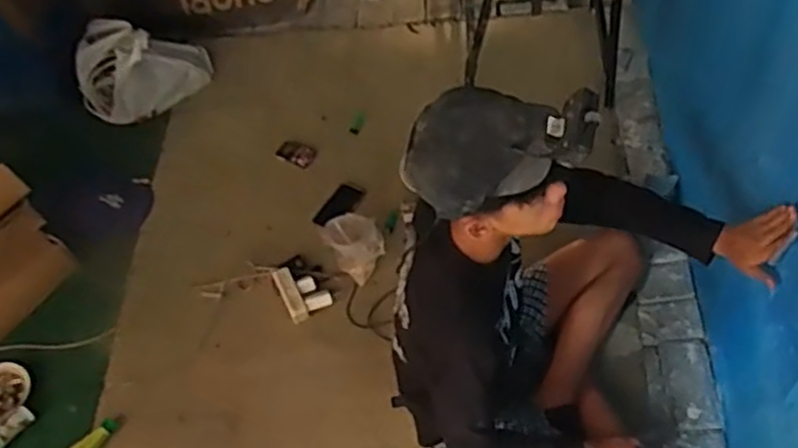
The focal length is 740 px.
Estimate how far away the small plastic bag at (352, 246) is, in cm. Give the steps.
Opposite edges: (330, 220), (365, 285)
True size ≈ 17.8 cm
Apparent size = √((365 − 330)² + (285 − 220)²) = 74 px
Distance from the camera = focal length × true size ÷ apparent size = 740 × 17.8 ÷ 74 = 178.0 cm
